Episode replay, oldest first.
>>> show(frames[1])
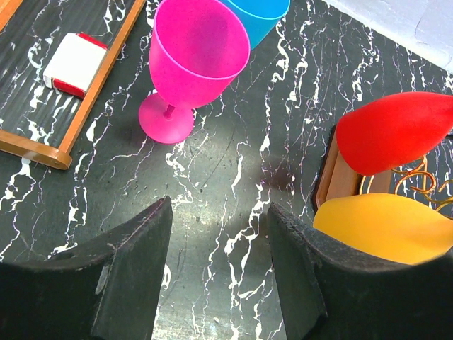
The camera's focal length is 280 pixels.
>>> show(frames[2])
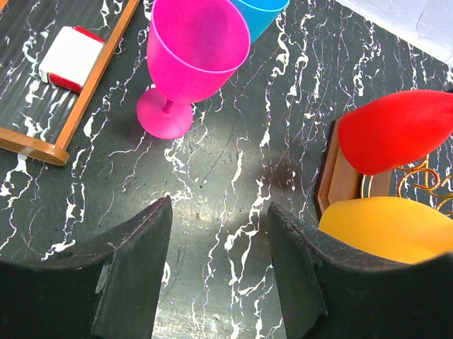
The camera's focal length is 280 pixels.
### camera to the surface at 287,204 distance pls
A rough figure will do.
41 centimetres.

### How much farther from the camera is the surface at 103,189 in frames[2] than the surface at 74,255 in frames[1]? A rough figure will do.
24 centimetres.

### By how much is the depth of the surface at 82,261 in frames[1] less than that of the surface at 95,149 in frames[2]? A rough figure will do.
26 centimetres.

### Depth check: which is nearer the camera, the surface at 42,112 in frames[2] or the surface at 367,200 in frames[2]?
The surface at 367,200 in frames[2].

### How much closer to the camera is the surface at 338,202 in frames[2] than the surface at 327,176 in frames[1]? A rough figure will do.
16 centimetres.

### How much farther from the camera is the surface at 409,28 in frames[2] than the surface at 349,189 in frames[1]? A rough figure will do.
16 centimetres.

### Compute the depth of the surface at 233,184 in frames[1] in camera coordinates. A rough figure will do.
39 centimetres.

